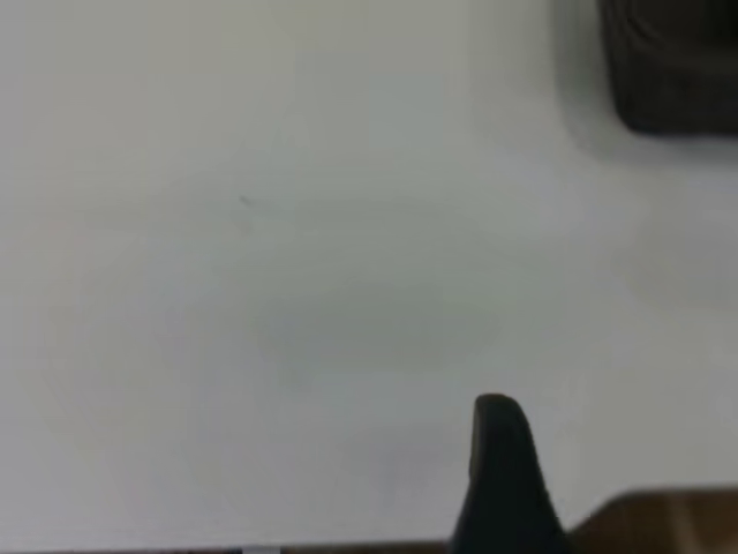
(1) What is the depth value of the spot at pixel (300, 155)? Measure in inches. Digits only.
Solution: 19.8
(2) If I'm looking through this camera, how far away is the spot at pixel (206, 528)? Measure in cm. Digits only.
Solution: 39.7
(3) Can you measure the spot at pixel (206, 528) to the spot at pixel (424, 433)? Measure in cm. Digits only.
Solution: 13.4
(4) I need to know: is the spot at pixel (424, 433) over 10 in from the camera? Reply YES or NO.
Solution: YES
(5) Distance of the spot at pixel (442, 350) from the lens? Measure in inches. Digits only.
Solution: 17.5
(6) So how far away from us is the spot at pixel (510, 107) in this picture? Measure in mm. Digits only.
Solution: 524
